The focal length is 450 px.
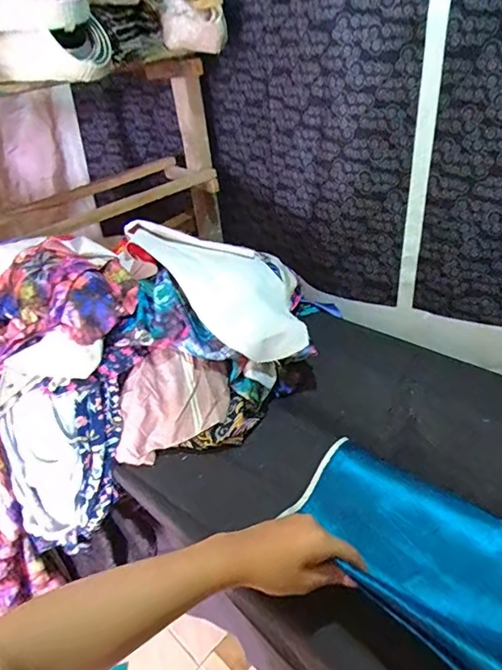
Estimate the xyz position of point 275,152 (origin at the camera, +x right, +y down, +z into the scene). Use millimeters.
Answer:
(54, -403, 1001)

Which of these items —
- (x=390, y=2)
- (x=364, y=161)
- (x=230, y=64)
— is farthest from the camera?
(x=230, y=64)

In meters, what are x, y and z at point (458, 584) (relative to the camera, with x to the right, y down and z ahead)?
(0.202, 0.243, 0.443)

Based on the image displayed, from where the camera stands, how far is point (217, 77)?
1.070 m

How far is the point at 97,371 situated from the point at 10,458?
0.170 metres

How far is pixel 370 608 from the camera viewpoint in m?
0.655

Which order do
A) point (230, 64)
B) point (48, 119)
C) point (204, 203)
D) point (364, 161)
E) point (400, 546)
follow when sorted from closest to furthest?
1. point (400, 546)
2. point (364, 161)
3. point (230, 64)
4. point (204, 203)
5. point (48, 119)

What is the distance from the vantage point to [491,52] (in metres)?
0.654

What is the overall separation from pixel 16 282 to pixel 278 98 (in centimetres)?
63.3

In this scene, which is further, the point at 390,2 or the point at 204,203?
the point at 204,203

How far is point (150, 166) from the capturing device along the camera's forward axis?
1163 mm

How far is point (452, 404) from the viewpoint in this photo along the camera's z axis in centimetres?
66.3

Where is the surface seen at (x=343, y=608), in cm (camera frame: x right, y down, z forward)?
(13.5, 39.9, 66.4)

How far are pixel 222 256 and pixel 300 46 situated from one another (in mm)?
427

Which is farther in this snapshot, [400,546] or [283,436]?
[283,436]

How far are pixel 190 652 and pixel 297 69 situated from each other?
1398 mm

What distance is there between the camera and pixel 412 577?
0.455m

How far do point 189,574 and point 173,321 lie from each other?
1.152 ft

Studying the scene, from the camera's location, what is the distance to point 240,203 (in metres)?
1.224

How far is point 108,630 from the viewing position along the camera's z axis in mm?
357

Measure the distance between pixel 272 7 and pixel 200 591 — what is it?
0.982 m

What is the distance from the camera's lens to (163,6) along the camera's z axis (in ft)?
2.939
